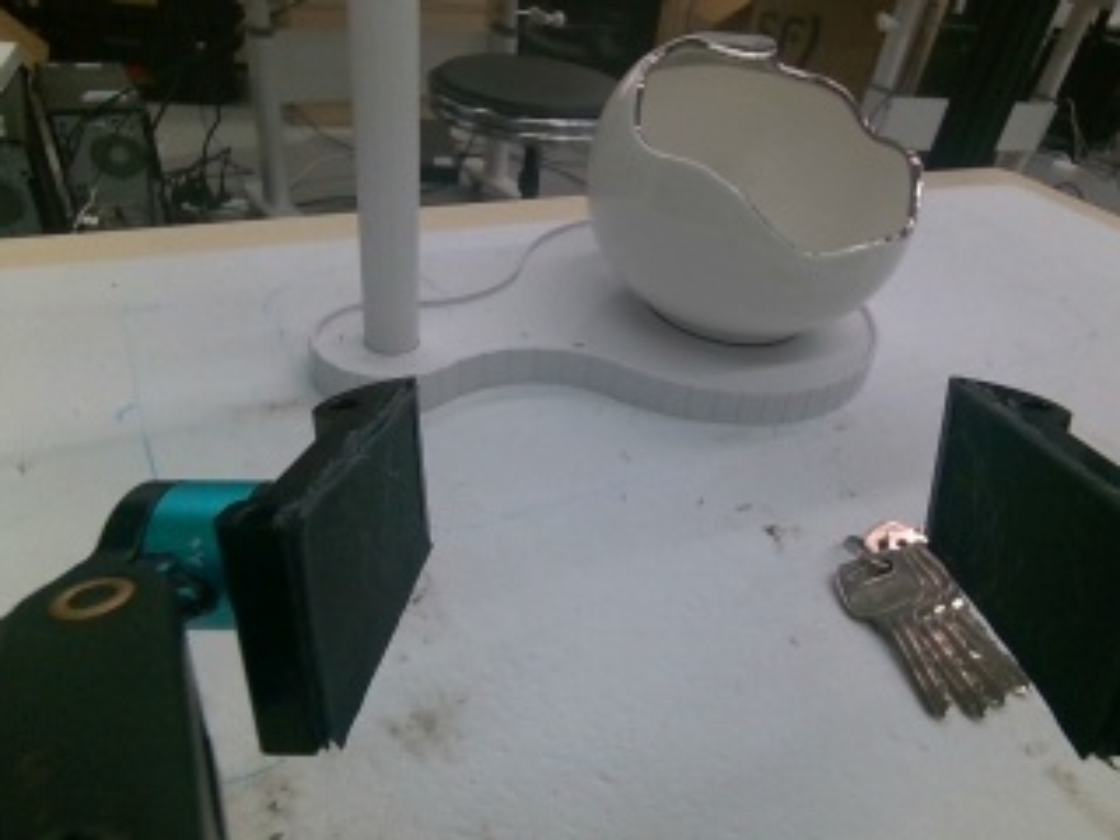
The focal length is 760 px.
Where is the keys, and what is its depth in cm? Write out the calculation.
Location: (929, 624)
Edge pixels: (861, 541), (985, 710)
Apparent span = √((985 − 861)² + (710 − 541)²) = 210 px
Real span ≈ 6.2 cm
Distance from the camera = focal length × real span / apparent span = 760 × 6.2 / 210 = 22.4 cm
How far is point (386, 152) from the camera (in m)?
0.24
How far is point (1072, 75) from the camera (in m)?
3.35
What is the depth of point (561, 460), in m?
0.27
